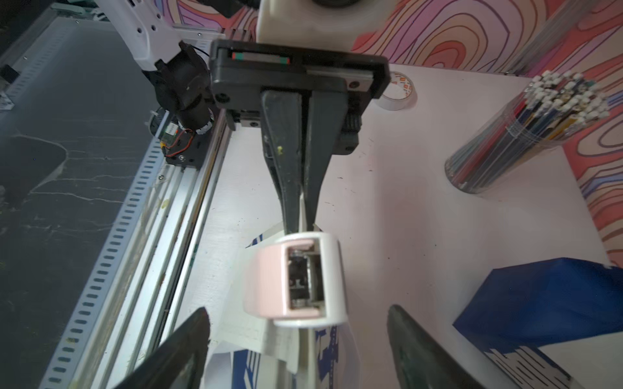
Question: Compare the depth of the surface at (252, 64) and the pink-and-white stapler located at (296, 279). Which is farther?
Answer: surface at (252, 64)

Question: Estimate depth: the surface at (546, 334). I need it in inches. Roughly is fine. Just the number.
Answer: 8

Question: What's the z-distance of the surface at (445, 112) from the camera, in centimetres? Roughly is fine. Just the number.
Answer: 50

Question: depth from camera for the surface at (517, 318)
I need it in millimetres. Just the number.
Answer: 242

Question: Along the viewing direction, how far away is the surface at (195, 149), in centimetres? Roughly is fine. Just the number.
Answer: 43

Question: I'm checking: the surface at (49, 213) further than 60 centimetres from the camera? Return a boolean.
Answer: False

